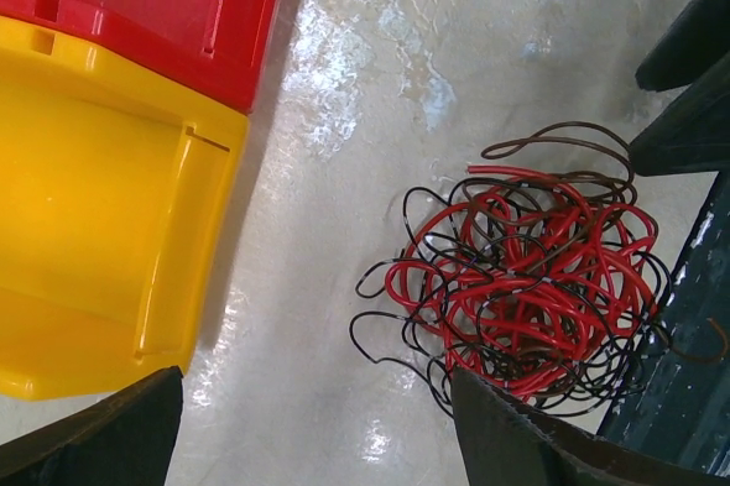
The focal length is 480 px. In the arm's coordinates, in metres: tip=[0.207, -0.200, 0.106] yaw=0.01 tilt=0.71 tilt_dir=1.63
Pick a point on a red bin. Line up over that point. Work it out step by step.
Red bin: pixel (206, 45)
Spot straight below the gripper: (330, 324)
Gap right in the image ≈ -0.044 m
Gap up in the image ≈ 0.114 m
Image right, in the arm's axes = (cos(yaw), sin(yaw)) = (cos(0.01), sin(0.01)) = (1.000, 0.010)
Image up, in the arm's axes = (-sin(yaw), cos(yaw)) = (-0.010, 1.000)
Move = gap right × image right + gap up × image up = -0.044 × (1.000, 0.010) + 0.114 × (-0.010, 1.000) = (-0.045, 0.114) m
Goal = tip + move = (0.207, -0.200) + (-0.045, 0.114) = (0.162, -0.086) m
Length of the move = √((-0.045)² + 0.114²) = 0.123 m
Lined up before the move (within 0.02 m)? 0.123 ≥ 0.02, so no
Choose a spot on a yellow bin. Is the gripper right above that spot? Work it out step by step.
Yellow bin: pixel (88, 168)
Spot straight below the gripper: (330, 324)
Gap right in the image ≈ -0.114 m
Gap up in the image ≈ 0.076 m
Image right, in the arm's axes = (cos(yaw), sin(yaw)) = (cos(0.01), sin(0.01)) = (1.000, 0.010)
Image up, in the arm's axes = (-sin(yaw), cos(yaw)) = (-0.010, 1.000)
Move = gap right × image right + gap up × image up = -0.114 × (1.000, 0.010) + 0.076 × (-0.010, 1.000) = (-0.115, 0.075) m
Goal = tip + move = (0.207, -0.200) + (-0.115, 0.075) = (0.092, -0.125) m
Length of the move = √((-0.115)² + 0.075²) = 0.137 m
Lined up (within 0.02 m)? 0.137 ≥ 0.02, so no
